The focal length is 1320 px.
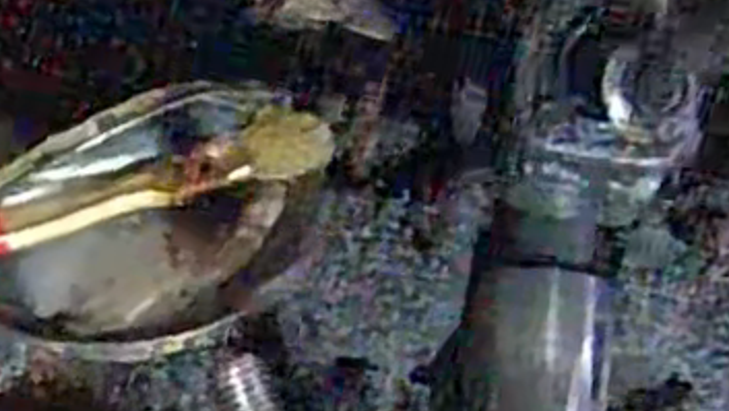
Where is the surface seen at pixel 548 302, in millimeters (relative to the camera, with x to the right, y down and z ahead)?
(77, 41, 552)

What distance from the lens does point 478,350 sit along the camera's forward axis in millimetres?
561

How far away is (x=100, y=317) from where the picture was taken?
556mm

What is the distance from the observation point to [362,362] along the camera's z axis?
564mm

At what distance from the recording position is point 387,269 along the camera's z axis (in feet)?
1.849

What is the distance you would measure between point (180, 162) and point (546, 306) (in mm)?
169

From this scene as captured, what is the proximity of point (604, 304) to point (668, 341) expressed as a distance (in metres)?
0.038

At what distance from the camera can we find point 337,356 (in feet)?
1.851

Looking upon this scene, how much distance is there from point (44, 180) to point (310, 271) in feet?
0.397

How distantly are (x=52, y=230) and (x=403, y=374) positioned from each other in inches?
6.31

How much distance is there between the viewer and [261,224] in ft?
1.870

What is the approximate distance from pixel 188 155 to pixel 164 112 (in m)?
0.022

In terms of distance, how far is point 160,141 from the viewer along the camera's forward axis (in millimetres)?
576

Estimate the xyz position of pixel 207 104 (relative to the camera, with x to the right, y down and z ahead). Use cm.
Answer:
(-6.8, -4.4, 57.4)

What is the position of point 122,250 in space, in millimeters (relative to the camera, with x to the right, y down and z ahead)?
(-103, 19, 567)

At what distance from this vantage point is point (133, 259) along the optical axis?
56.6cm

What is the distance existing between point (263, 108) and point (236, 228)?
53 millimetres

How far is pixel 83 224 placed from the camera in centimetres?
56.3
